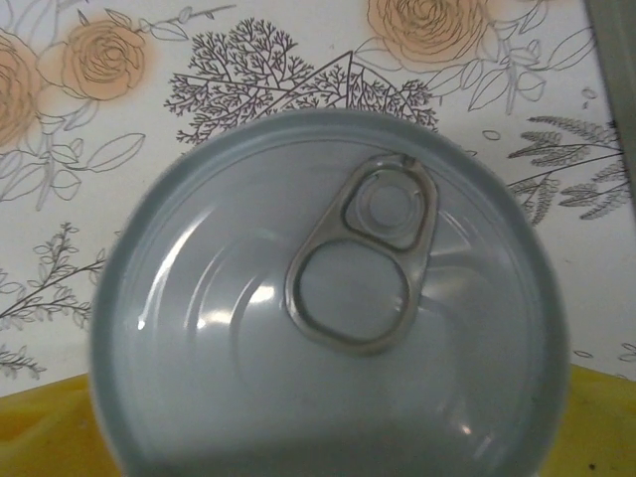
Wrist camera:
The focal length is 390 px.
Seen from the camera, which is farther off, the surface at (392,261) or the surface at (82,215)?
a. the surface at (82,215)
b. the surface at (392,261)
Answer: a. the surface at (82,215)
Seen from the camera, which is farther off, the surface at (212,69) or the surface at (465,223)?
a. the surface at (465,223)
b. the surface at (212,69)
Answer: b. the surface at (212,69)
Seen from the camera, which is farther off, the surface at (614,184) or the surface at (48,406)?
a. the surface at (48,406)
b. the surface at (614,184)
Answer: b. the surface at (614,184)
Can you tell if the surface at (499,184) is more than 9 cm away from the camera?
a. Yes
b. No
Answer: a. Yes
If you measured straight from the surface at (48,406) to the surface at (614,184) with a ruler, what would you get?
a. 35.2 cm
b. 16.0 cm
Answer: b. 16.0 cm
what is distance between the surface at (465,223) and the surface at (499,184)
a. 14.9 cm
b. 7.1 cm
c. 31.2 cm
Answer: b. 7.1 cm
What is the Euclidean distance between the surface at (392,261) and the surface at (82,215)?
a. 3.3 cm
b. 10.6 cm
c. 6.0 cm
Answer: b. 10.6 cm
